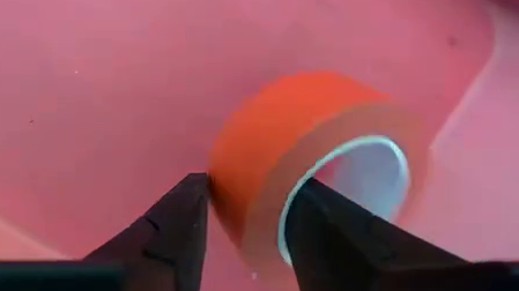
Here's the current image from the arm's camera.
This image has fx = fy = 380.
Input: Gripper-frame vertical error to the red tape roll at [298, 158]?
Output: Up by 1.5 cm
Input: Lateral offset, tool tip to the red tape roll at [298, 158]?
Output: Right by 1.2 cm
